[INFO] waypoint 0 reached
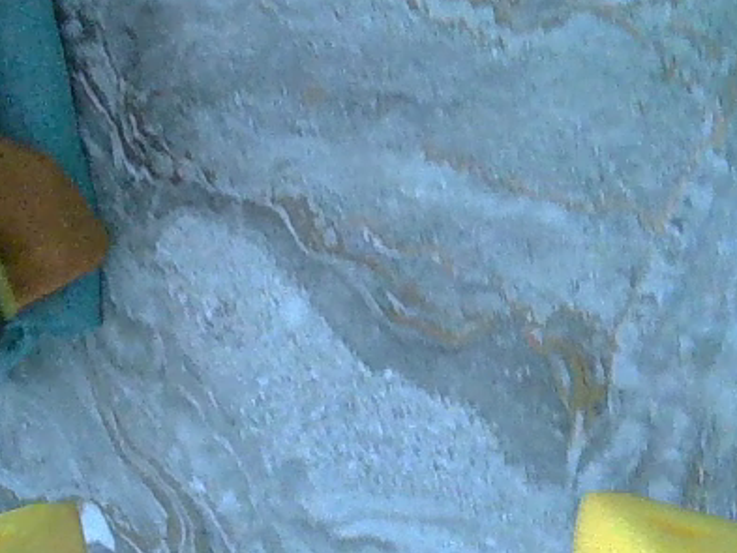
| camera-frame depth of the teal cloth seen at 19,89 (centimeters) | 27.5 |
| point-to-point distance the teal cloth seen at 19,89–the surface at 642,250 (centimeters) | 23.2 |
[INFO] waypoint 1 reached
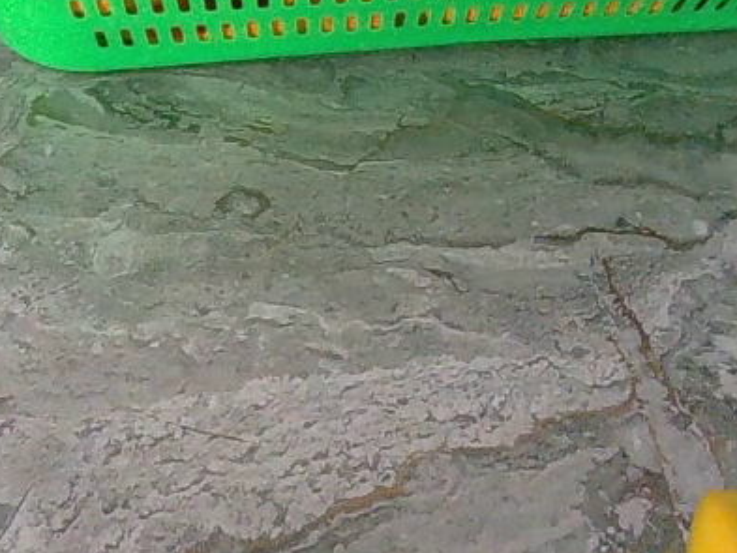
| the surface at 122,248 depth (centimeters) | 18.6 |
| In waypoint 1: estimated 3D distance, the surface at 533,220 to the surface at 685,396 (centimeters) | 5.8 |
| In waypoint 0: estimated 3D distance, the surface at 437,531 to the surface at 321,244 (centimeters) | 9.8 |
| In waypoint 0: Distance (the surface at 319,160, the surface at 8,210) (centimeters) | 11.2 |
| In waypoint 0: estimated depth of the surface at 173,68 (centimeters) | 27.2 |
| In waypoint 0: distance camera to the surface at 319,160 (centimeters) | 24.6 |
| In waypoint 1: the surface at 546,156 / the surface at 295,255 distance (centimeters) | 8.1 |
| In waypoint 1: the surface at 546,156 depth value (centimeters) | 21.5 |
